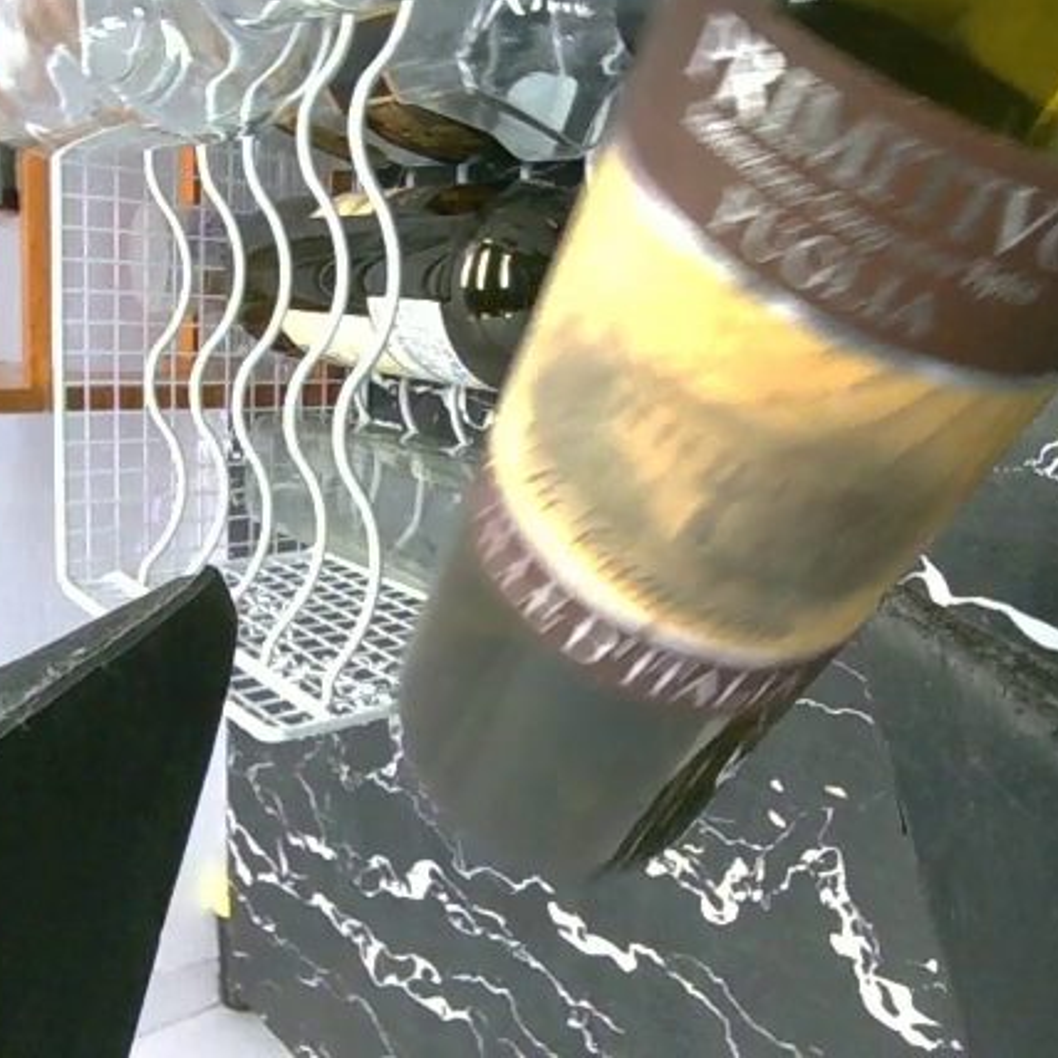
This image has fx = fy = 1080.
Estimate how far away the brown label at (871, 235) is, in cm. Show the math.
Actual size ≈ 2.7 cm
Opposite edges: (827, 331), (933, 104)
Apparent size = √((933 - 827)² + (331 - 104)²) = 251 px
Distance = focal length × actual size / apparent size = 1080 × 2.7 / 251 = 11.6 cm
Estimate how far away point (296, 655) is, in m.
0.380
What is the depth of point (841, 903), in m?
0.345
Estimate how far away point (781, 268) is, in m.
0.127
